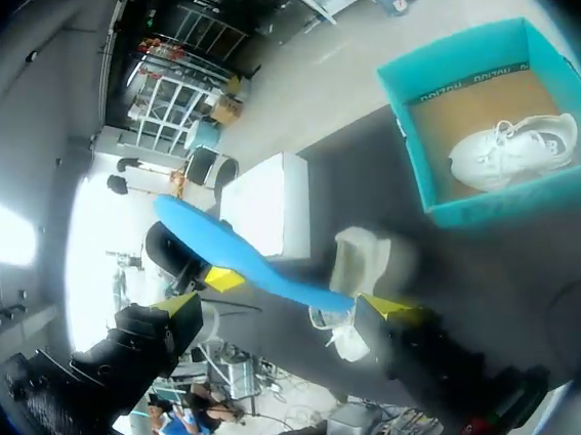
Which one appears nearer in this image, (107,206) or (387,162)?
(387,162)

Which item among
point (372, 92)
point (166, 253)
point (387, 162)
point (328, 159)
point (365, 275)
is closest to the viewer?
point (166, 253)

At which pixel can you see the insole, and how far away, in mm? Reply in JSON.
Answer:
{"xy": [238, 258], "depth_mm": 176}

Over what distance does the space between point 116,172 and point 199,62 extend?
2.94m

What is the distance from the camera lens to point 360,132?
1.682 feet

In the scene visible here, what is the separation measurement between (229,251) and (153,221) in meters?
4.66

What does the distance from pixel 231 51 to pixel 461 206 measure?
5290 mm

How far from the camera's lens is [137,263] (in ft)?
4.47

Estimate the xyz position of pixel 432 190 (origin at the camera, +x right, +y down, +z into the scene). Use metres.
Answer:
(0.268, -0.049, 0.341)

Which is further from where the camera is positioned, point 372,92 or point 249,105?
point 249,105

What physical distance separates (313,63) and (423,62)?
7.022 feet

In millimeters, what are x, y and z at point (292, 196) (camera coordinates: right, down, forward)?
(5, -57, 573)

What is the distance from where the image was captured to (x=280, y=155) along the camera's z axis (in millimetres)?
591

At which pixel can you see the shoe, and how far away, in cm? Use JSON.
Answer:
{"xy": [359, 262], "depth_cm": 37.7}

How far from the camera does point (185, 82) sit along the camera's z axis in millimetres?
2409

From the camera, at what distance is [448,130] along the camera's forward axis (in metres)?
0.33

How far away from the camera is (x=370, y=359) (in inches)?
15.13

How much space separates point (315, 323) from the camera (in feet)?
1.05

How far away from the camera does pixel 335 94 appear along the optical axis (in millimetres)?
1616
